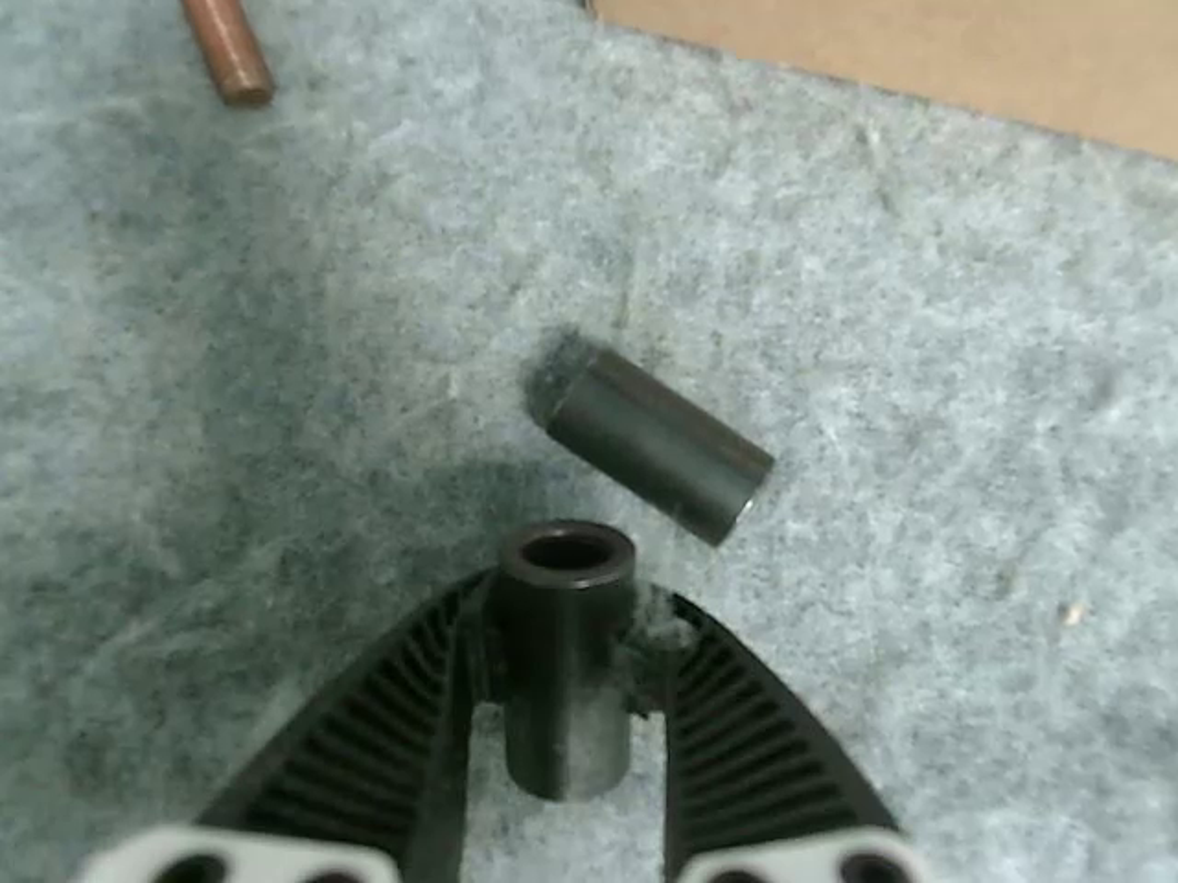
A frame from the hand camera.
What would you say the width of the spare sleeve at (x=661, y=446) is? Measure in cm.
roughly 1.6 centimeters
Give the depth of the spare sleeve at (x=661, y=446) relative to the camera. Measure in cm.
roughly 12.5 centimeters
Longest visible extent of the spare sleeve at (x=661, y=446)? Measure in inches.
roughly 1.3 inches
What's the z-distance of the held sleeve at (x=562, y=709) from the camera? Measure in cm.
roughly 10.6 centimeters
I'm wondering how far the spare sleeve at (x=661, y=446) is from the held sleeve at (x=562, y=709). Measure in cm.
roughly 4.1 centimeters
